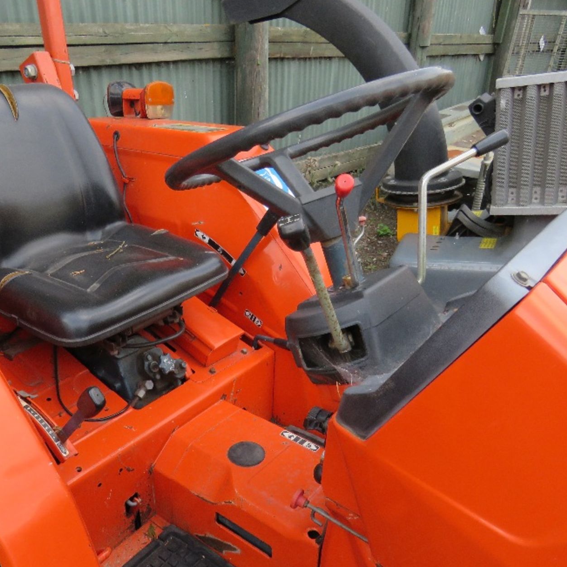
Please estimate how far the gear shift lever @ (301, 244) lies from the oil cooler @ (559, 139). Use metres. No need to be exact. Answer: That's roughly 1.15 m.
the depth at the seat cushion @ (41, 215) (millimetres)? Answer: Approximately 1559 mm.
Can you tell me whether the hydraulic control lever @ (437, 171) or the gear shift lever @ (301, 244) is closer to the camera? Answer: That would be the gear shift lever.
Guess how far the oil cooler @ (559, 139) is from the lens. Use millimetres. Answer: The oil cooler @ (559, 139) sits about 1811 mm away.
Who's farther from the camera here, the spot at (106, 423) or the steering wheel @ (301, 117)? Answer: I'd go with the spot at (106, 423).
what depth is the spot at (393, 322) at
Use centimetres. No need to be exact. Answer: Estimated at 100 cm.
